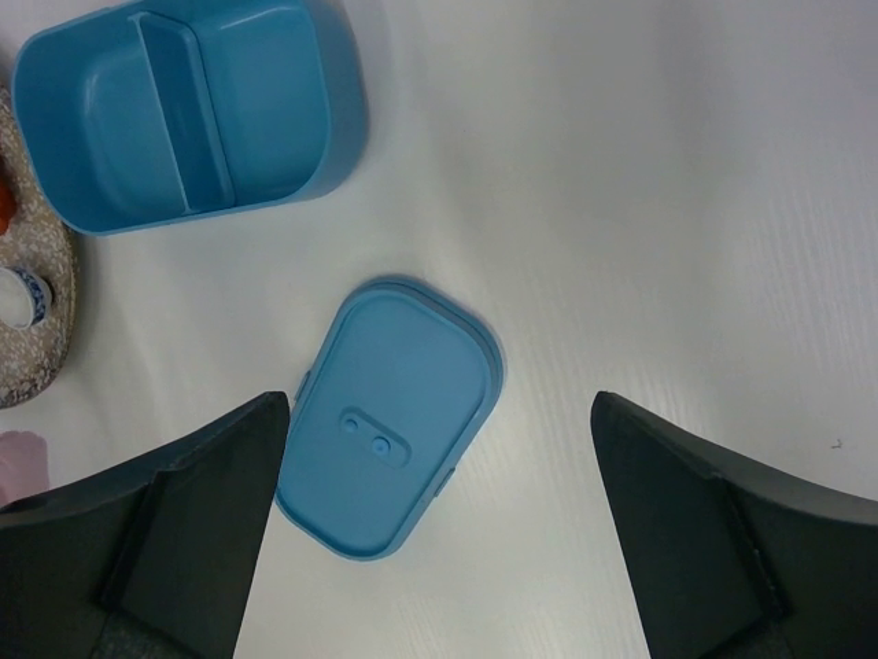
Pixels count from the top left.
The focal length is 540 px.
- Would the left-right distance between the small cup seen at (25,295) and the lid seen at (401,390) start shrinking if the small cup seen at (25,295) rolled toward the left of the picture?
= no
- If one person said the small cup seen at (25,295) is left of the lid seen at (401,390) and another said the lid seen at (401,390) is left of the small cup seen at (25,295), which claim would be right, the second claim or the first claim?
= the first claim
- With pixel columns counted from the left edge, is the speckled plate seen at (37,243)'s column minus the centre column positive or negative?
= negative
